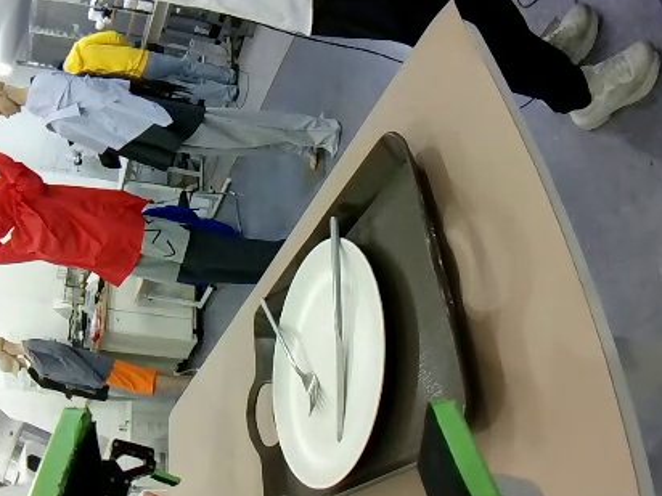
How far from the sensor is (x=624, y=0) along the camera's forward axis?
52.15 inches

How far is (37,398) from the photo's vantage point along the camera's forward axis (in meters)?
4.835

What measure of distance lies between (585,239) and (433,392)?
110.7cm

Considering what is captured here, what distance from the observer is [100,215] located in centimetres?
250.6

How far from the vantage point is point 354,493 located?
1.736ft

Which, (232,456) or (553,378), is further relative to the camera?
(232,456)

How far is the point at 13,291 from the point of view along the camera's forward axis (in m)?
5.207

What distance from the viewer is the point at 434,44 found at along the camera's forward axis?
533mm

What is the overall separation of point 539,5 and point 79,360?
416.6 cm

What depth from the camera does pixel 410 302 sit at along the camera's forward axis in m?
0.499

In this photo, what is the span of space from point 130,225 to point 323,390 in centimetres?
216.3

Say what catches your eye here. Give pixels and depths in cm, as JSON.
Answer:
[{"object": "plate", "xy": [326, 369], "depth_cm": 60.1}]

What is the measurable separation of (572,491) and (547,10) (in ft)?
5.296

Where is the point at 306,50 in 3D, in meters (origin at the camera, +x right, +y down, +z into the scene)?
(-0.132, -1.170, 3.317)

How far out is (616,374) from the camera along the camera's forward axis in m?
0.308

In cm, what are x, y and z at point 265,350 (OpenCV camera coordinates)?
(-8.5, 13.6, 76.1)

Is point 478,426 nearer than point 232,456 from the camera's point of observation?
Yes

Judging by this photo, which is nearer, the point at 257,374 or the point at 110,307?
the point at 257,374
